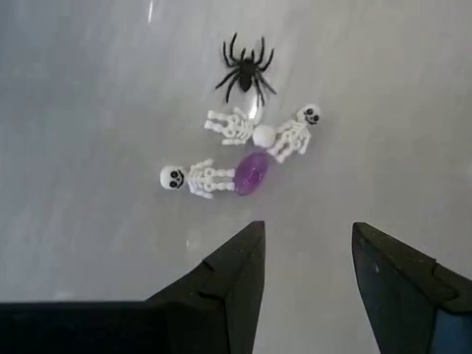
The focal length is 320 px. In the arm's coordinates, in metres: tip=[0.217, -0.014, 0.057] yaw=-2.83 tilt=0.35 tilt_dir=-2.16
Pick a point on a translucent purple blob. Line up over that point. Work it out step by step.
Translucent purple blob: pixel (251, 174)
Where the gripper would land: (265, 200)
Offset right in the image ≈ -0.008 m
Offset up in the image ≈ 0.014 m
Image right, in the arm's axes = (cos(yaw), sin(yaw)) = (cos(-2.83), sin(-2.83)) = (-0.952, -0.307)
Image up, in the arm's axes = (-sin(yaw), cos(yaw)) = (0.307, -0.952)
Move = offset right * image right + offset up * image up = -0.008 * (-0.952, -0.307) + 0.014 * (0.307, -0.952) = (0.012, -0.011) m
Target = tip + move = (0.217, -0.014) + (0.012, -0.011) = (0.229, -0.025) m
Distance to move = sqrt(0.012^2 + (-0.011)^2) = 0.016 m
Lined up before the move (within 0.02 m)? 0.016 < 0.02, so yes
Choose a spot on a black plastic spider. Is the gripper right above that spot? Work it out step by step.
Black plastic spider: pixel (246, 71)
Where the gripper would land: (265, 200)
Offset right in the image ≈ -0.010 m
Offset up in the image ≈ 0.066 m
Image right, in the arm's axes = (cos(yaw), sin(yaw)) = (cos(-2.83), sin(-2.83)) = (-0.952, -0.307)
Image up, in the arm's axes = (-sin(yaw), cos(yaw)) = (0.307, -0.952)
Move = offset right * image right + offset up * image up = -0.010 * (-0.952, -0.307) + 0.066 * (0.307, -0.952) = (0.030, -0.060) m
Target = tip + move = (0.217, -0.014) + (0.030, -0.060) = (0.247, -0.074) m
Distance to move = sqrt(0.030^2 + (-0.060)^2) = 0.067 m
Lined up (within 0.02 m)? 0.067 >= 0.02, so no
